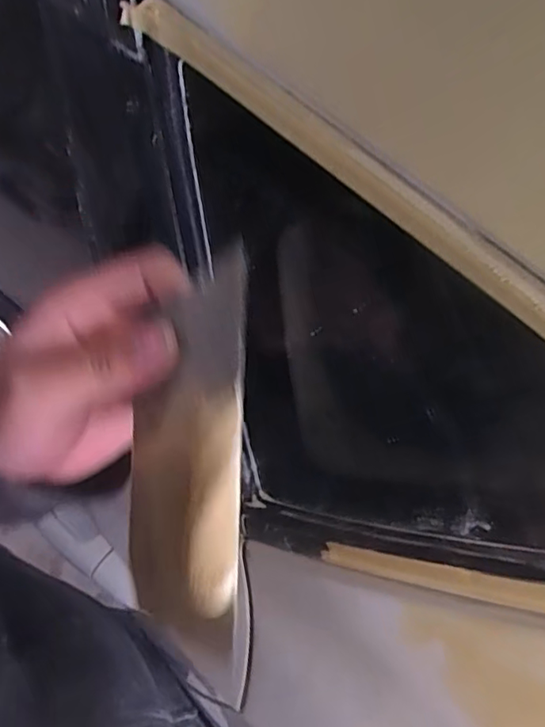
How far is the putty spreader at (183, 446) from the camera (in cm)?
22.4
